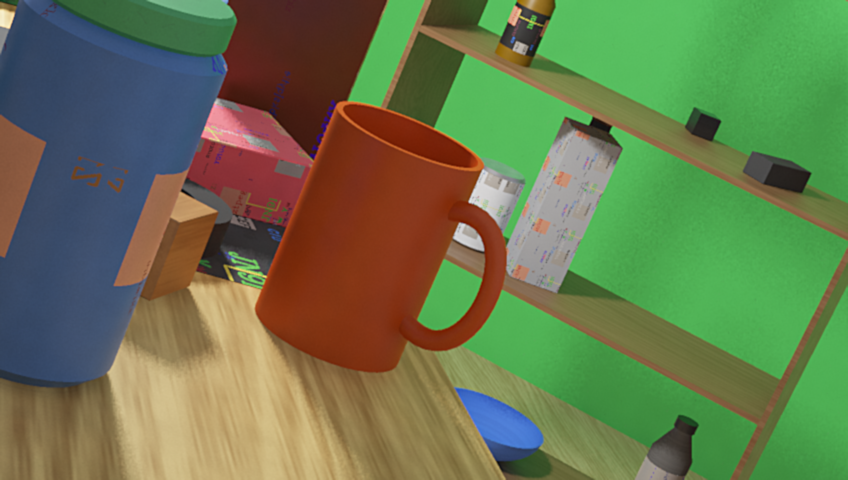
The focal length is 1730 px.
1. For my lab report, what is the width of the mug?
Approximately 4.0 in.
